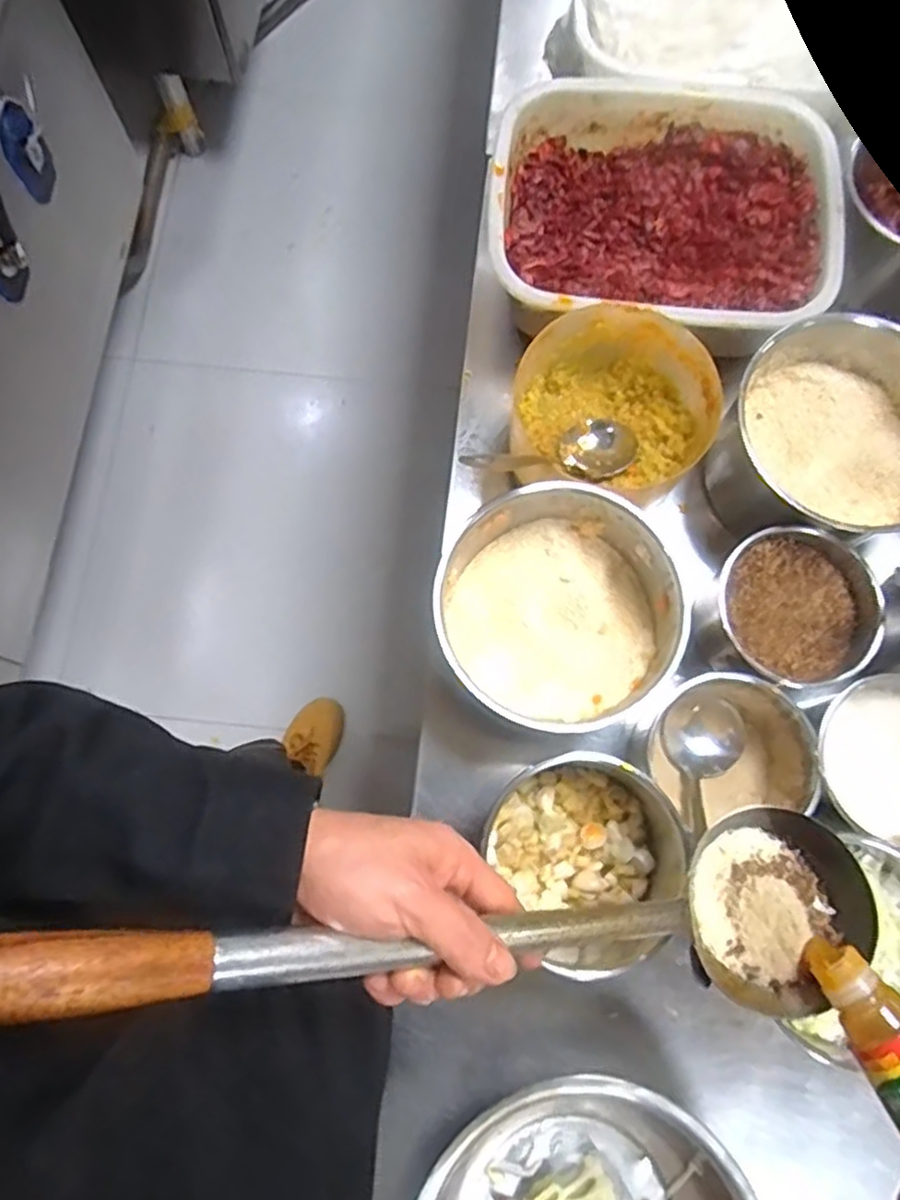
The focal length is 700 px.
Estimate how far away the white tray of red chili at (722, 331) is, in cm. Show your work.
Edge pixels: (486, 219), (846, 217)
Real size ≈ 35.5 cm
Size in pixels = √((846 - 486)² + (219 - 217)²) = 360 px
Distance = focal length · real size / size in pixels = 700 · 35.5 / 360 = 69.0 cm
